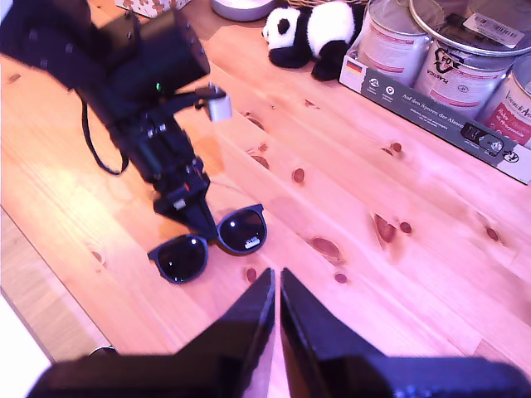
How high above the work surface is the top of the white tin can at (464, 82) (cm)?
11.8
